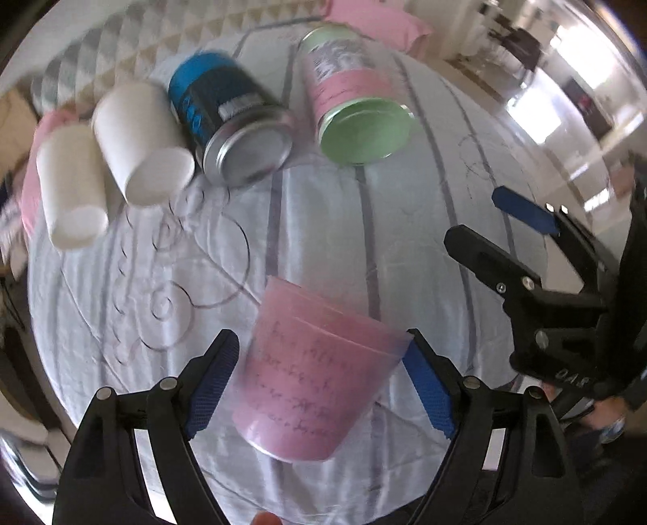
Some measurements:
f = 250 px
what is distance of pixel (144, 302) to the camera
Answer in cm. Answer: approximately 12.9 centimetres
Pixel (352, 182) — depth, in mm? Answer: approximately 162 millimetres
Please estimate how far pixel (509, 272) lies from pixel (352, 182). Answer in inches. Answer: approximately 4.5 inches
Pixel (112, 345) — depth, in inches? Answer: approximately 4.7 inches
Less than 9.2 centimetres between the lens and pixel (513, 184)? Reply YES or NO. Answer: NO
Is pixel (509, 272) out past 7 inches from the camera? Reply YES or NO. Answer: NO
